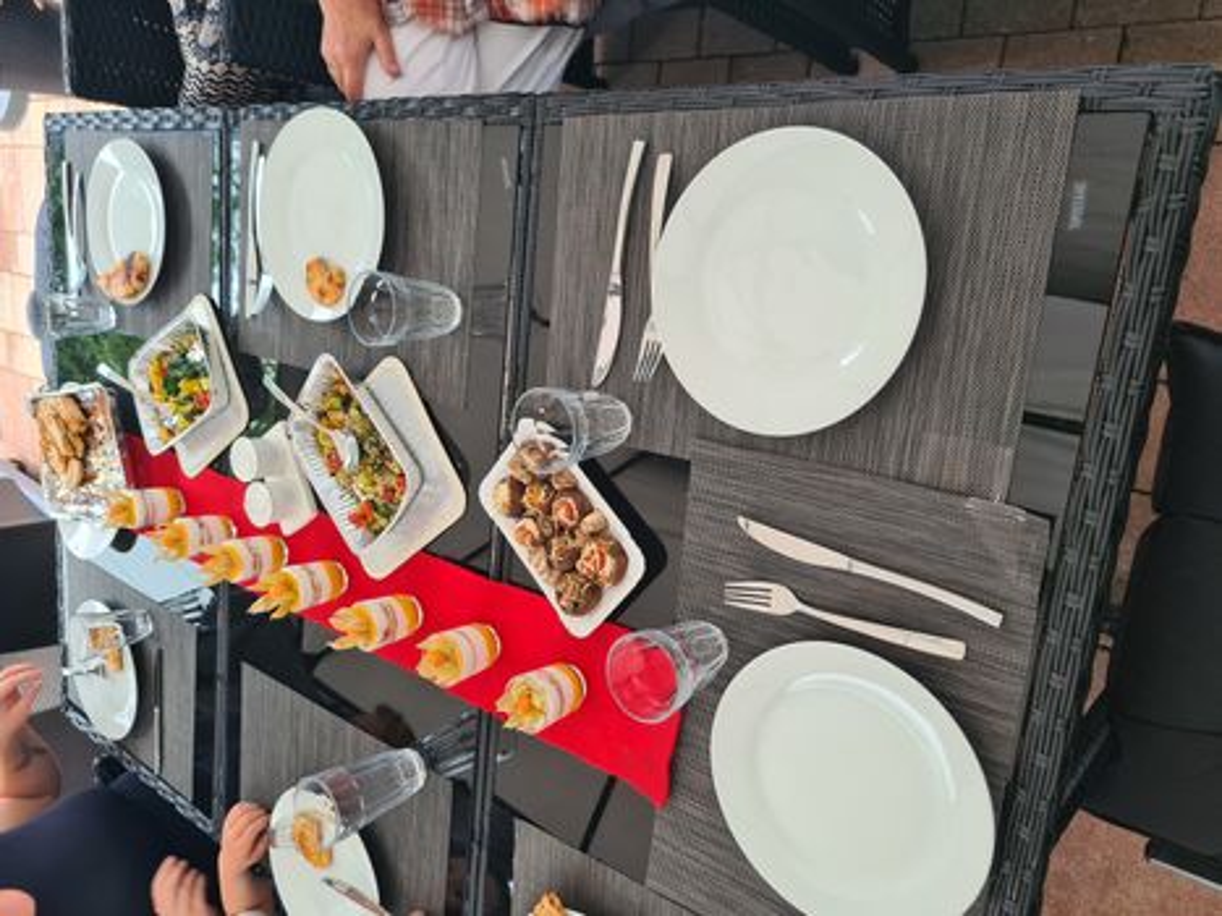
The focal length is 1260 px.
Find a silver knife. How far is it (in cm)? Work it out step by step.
Location: (862, 569)
Edge pixels: (739, 524), (1000, 618)
Size in the image = √((1000 − 739)² + (618 − 524)²) = 277 px
True size ≈ 24.2 cm
Distance = focal length × true size ÷ size in the image = 1260 × 24.2 ÷ 277 = 110.1 cm
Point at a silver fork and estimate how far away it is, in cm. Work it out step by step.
Location: (791, 605)
Edge pixels: (726, 587), (966, 652)
Size in the image = √((966 − 726)² + (652 − 587)²) = 249 px
True size ≈ 22.0 cm
Distance = focal length × true size ÷ size in the image = 1260 × 22.0 ÷ 249 = 111.3 cm
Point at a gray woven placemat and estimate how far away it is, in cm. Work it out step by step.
Location: (966, 291)
Edge pixels: (553, 265), (1045, 281)
Size in the image = √((1045 − 553)² + (281 − 265)²) = 492 px
True size ≈ 39.6 cm
Distance = focal length × true size ÷ size in the image = 1260 × 39.6 ÷ 492 = 101.4 cm
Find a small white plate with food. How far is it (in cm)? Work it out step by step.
Location: (320, 213)
Edge pixels: (315, 320), (325, 108)
Size in the image = √((325 − 315)² + (320 − 108)²) = 212 px
True size ≈ 24.9 cm
Distance = focal length × true size ÷ size in the image = 1260 × 24.9 ÷ 212 = 148.0 cm
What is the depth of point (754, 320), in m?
1.093
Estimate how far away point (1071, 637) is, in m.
0.983
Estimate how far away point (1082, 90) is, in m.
0.949
